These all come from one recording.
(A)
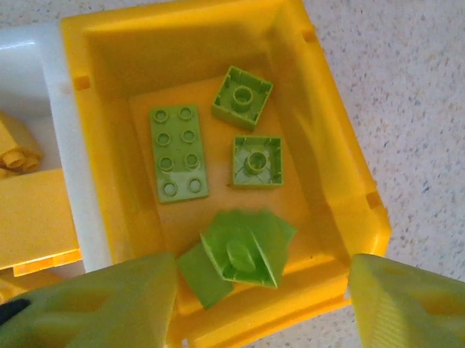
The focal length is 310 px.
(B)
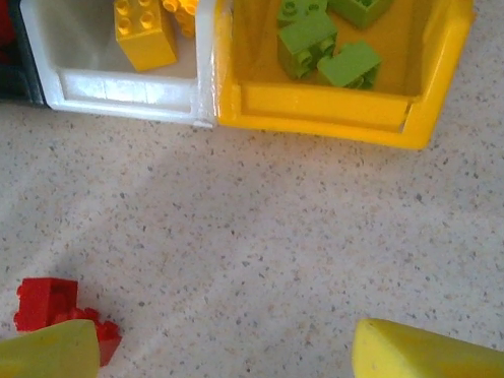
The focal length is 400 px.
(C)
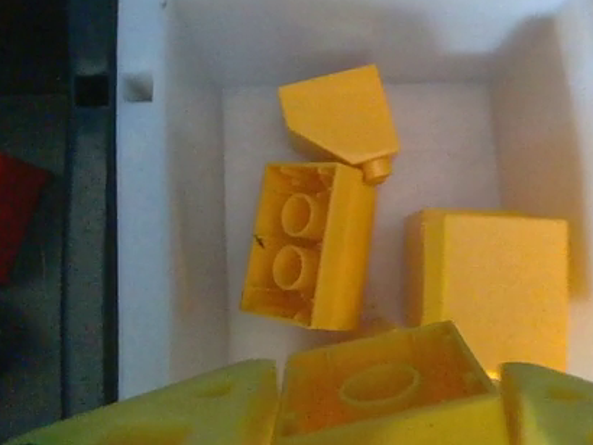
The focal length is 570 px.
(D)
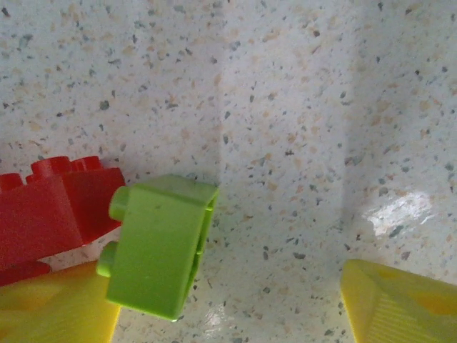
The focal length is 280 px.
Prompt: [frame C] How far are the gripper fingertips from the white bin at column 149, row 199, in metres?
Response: 0.064 metres

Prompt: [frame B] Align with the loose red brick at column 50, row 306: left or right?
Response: left

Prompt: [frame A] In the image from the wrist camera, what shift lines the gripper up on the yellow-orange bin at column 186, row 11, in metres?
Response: 0.039 metres left and 0.065 metres up

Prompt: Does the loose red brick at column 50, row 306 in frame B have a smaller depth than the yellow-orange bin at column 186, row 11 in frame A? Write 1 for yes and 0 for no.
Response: 0

